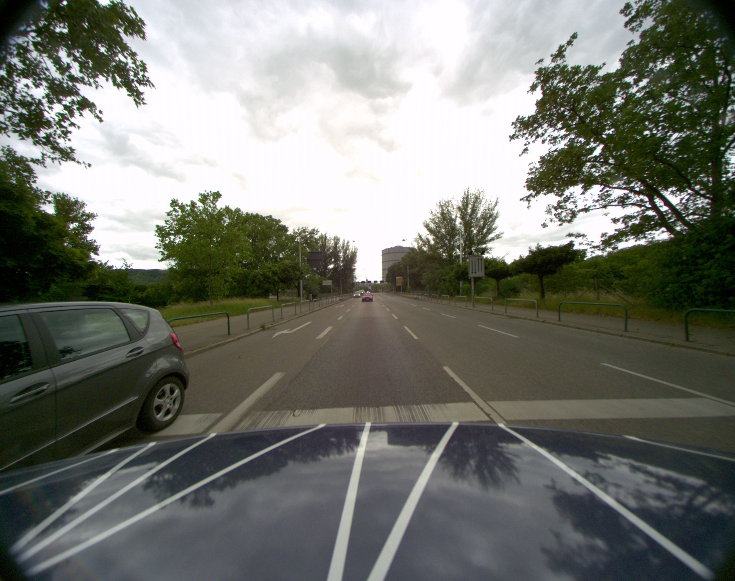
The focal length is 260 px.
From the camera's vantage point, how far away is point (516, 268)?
18.4 m

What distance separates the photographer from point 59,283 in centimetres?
762

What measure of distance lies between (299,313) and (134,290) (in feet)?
172

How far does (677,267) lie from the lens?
10113 millimetres

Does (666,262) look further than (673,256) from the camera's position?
Yes

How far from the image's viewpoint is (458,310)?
2238 cm

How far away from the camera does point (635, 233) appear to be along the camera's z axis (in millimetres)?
11500

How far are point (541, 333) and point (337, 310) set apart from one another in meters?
16.7

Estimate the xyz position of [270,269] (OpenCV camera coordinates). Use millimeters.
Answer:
(-10826, -2627, 28341)

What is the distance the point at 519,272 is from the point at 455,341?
514 inches

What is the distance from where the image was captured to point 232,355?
24.5 ft

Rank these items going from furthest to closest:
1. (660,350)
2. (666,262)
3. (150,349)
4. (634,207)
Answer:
(634,207) > (666,262) > (660,350) > (150,349)

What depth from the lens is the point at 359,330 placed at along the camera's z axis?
10955 millimetres

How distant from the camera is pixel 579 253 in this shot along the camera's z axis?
16137 millimetres

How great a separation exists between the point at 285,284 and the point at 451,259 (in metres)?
28.5

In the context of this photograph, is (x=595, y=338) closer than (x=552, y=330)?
Yes

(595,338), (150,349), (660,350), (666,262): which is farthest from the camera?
(666,262)

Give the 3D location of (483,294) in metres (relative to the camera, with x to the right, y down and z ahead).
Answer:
(12.68, 0.11, 28.63)

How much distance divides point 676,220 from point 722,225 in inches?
79.0

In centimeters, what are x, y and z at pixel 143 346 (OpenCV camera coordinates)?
(-264, 62, 302)

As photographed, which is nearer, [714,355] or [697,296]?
[714,355]

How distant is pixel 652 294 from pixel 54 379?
697 inches

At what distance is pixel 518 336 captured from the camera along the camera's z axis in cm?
968
